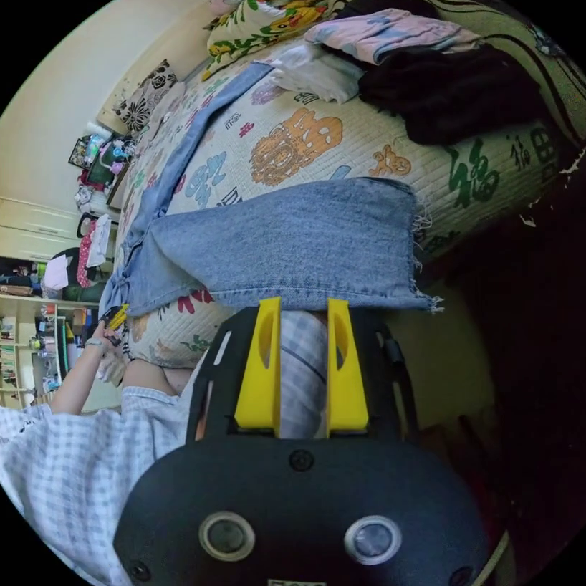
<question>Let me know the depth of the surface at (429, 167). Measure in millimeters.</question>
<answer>About 205 millimeters.</answer>
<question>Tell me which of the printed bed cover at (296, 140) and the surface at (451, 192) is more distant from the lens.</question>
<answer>The printed bed cover at (296, 140).</answer>
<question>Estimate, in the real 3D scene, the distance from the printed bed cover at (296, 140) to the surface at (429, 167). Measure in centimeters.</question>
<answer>About 22.7 centimeters.</answer>
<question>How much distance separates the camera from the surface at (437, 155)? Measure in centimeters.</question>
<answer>About 19.5 centimeters.</answer>
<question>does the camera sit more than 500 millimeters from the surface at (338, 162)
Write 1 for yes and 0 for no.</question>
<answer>0</answer>
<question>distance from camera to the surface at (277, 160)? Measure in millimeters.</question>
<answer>About 318 millimeters.</answer>
